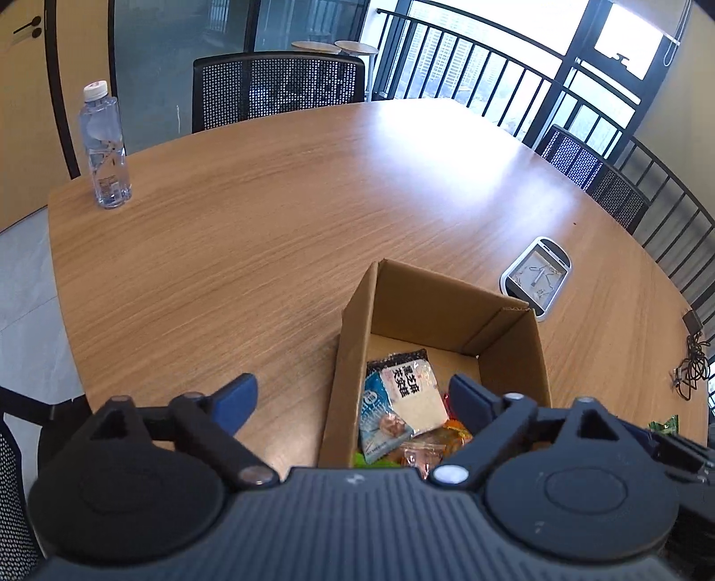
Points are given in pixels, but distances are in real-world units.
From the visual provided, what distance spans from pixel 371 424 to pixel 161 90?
6.324 feet

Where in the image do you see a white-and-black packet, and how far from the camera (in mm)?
(415, 389), 271 mm

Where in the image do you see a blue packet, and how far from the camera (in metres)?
[380,420], 0.235 metres

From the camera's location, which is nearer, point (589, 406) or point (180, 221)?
point (589, 406)

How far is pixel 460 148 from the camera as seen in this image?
2.255 feet

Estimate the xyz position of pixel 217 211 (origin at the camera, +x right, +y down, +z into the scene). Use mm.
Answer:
(-174, -114, 393)

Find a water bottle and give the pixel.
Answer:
(105, 147)

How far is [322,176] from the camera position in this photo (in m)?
0.485

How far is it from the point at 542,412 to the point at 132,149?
2.059 meters

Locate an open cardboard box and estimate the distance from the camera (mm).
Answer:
(429, 299), 277 mm

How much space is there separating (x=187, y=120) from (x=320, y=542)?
2.103 metres

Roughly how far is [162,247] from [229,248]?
0.083m

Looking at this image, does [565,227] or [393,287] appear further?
[565,227]

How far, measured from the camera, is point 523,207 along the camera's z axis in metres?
0.591

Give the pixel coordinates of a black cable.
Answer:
(692, 357)

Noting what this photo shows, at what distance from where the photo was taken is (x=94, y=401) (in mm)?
220

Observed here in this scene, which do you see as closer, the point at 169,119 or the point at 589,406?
the point at 589,406

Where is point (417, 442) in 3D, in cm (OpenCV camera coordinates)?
(5.1, 11.4, 24.5)

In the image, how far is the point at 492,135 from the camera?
82.1 cm

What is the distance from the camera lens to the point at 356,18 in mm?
1679

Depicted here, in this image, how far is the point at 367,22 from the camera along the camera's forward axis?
167.9 centimetres

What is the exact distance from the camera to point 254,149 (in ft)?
1.633
